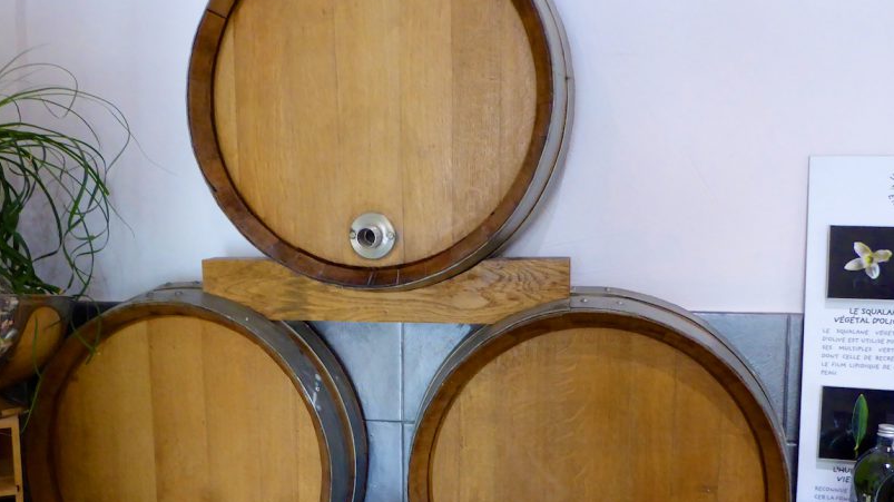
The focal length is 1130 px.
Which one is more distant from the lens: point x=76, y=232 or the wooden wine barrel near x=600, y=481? point x=76, y=232
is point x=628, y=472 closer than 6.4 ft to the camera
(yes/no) yes
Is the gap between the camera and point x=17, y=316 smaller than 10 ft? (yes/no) yes
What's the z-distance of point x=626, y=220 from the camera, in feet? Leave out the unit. 5.4
